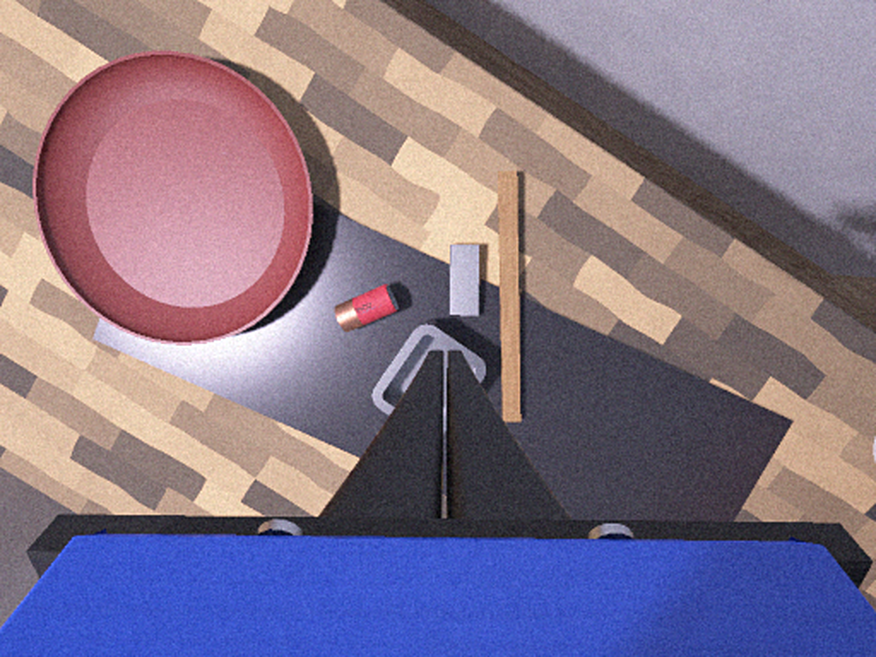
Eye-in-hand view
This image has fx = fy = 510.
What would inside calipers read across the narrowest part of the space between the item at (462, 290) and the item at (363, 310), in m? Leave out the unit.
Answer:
0.04
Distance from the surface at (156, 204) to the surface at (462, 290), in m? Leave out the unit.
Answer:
0.28
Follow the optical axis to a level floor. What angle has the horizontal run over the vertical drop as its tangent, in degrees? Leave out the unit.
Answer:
9
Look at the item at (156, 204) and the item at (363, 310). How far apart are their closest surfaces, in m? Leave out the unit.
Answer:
0.04
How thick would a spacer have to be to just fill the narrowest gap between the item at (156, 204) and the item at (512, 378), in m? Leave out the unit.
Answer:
0.16
